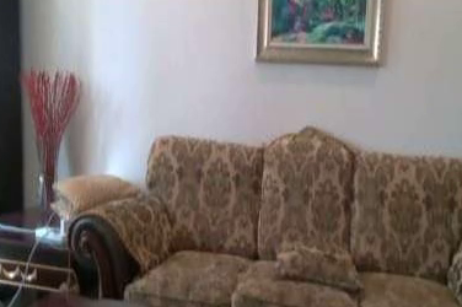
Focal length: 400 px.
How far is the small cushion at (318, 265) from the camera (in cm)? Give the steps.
Physical size ≈ 38.9 cm
Edge pixels: (277, 257), (356, 274)
Size in the image = √((356 - 277)² + (274 - 257)²) = 81 px
Distance = focal length · physical size / size in the image = 400 · 38.9 / 81 = 192.1 cm
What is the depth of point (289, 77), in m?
2.65
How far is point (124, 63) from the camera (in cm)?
284.9
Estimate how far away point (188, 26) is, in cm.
274.3
